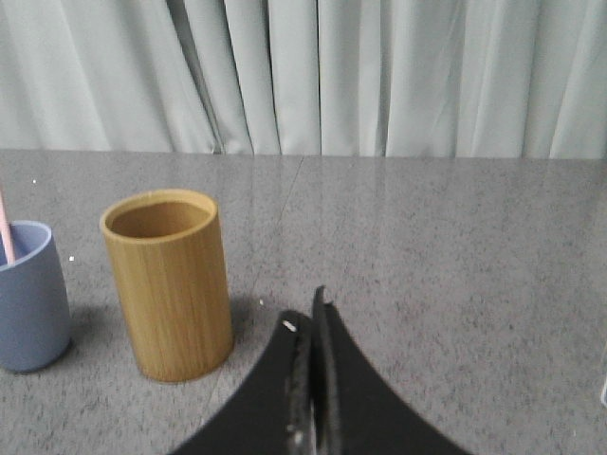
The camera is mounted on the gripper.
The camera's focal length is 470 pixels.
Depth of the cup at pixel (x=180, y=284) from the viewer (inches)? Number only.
12.6
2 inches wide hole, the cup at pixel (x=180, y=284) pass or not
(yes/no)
No
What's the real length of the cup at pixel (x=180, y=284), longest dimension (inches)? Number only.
5.8
